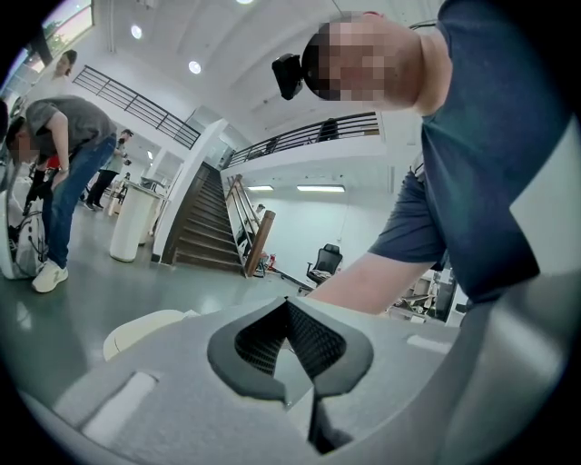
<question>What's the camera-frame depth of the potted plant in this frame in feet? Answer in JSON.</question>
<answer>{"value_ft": null}</answer>
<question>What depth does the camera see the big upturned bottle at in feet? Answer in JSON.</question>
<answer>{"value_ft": null}</answer>
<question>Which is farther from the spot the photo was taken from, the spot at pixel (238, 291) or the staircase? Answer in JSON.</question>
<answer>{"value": "staircase"}</answer>
